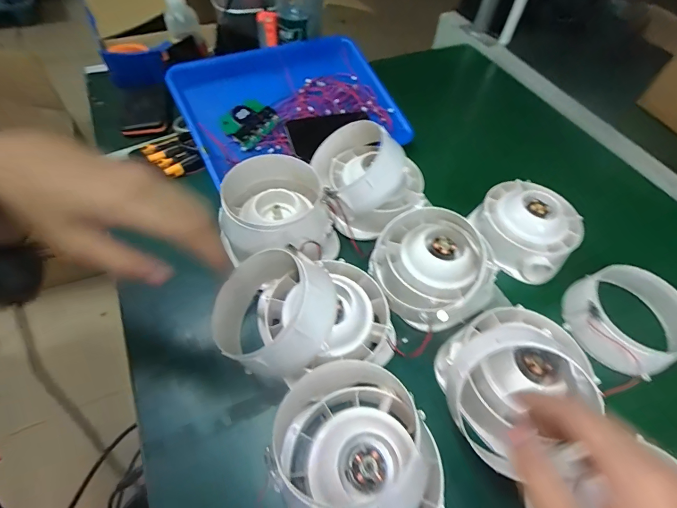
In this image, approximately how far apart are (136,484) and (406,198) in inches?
17.94

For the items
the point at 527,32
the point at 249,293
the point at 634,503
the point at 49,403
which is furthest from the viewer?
the point at 49,403

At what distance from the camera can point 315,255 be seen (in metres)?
0.41

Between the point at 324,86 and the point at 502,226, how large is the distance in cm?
36.9

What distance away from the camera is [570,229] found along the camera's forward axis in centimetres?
47.3

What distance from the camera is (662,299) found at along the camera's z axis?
1.298 ft

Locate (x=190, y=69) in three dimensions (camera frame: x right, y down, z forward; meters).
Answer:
(-0.221, -0.275, 0.529)

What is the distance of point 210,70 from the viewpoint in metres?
0.54

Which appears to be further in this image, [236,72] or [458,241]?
[236,72]

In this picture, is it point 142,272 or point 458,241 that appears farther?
point 458,241

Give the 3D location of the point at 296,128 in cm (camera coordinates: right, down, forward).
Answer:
(-6.8, -20.2, 57.0)

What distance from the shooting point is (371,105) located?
23.83 inches

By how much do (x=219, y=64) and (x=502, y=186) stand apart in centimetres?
46.3

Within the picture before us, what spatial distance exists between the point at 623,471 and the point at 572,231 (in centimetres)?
37.1

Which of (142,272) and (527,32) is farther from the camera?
(527,32)

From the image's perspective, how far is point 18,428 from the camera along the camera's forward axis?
3.179 ft

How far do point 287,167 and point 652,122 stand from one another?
82.0cm

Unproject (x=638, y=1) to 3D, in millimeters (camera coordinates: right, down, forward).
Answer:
(697, -587, 822)

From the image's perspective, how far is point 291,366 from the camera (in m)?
0.33

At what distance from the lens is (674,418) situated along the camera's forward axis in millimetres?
626

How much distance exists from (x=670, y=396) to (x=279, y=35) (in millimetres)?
925

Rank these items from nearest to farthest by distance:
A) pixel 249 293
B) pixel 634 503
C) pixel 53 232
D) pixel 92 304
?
pixel 634 503 → pixel 53 232 → pixel 249 293 → pixel 92 304

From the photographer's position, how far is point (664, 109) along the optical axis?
2.157 ft
